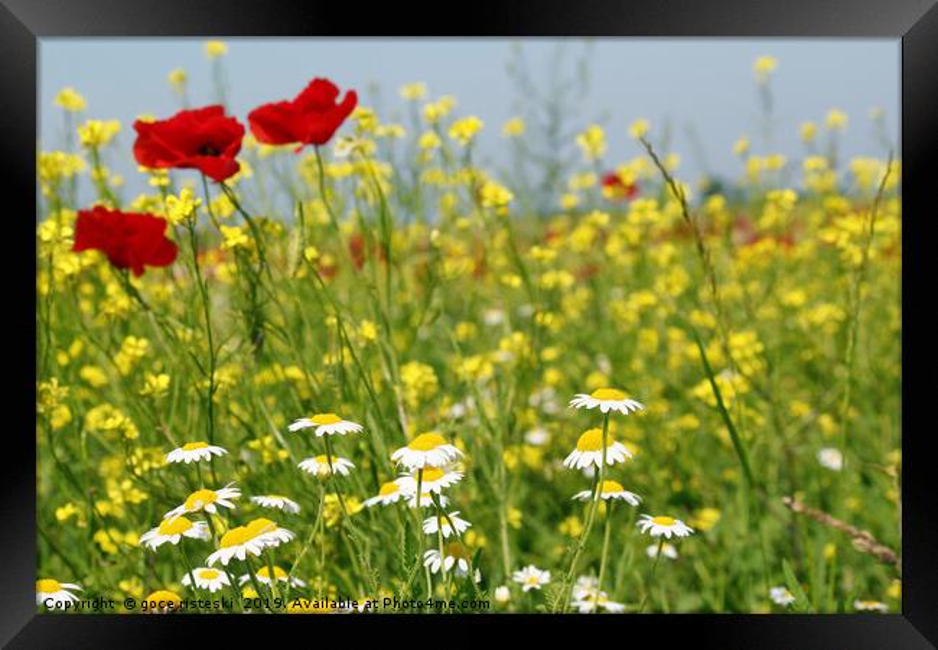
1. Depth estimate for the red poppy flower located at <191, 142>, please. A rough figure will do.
39 in or so.
